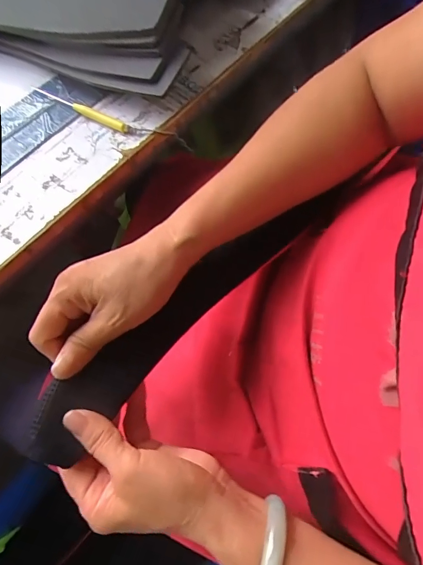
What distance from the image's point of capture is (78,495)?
0.26m

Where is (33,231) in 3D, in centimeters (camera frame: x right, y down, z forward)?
(-18.8, -5.4, 39.9)

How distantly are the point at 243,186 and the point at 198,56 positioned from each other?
0.31 meters

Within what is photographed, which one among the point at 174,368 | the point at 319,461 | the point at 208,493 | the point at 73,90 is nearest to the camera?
the point at 208,493

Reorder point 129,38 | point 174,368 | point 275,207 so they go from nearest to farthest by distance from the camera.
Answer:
point 275,207 → point 174,368 → point 129,38

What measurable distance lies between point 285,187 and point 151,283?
138 millimetres

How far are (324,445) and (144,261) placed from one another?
18.6 cm

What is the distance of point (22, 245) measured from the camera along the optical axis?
0.39m

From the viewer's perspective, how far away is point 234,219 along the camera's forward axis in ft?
0.97

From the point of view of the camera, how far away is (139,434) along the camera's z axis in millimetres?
305

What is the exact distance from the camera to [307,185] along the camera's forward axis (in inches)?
12.67

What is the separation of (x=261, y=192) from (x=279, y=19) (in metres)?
0.37

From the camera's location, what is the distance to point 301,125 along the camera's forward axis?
1.001 feet

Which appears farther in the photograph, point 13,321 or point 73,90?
point 13,321

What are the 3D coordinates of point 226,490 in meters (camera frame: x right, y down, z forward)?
(0.010, 0.143, 0.259)

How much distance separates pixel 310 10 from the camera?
565 millimetres

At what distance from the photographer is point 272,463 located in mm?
311

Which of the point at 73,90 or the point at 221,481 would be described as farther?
the point at 73,90

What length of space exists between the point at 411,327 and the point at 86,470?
0.23m

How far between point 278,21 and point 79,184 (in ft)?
1.19

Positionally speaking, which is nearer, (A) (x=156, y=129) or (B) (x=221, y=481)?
(B) (x=221, y=481)

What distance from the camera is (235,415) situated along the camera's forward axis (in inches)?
13.23

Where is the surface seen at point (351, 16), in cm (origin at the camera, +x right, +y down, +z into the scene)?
(27.4, -52.1, 74.0)
